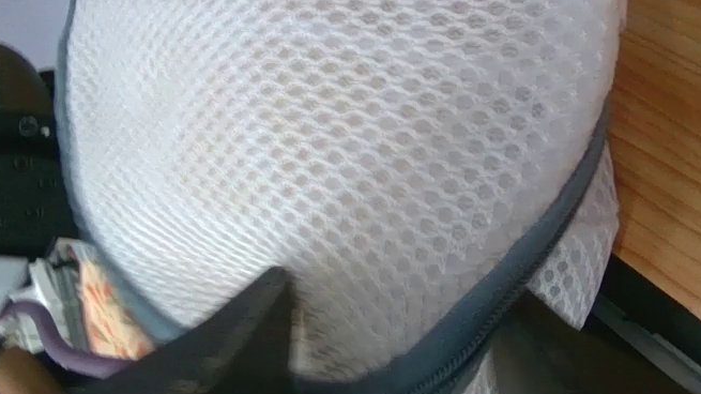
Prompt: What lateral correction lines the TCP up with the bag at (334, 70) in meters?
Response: 0.011 to the left

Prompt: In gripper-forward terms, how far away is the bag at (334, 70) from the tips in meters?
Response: 0.024

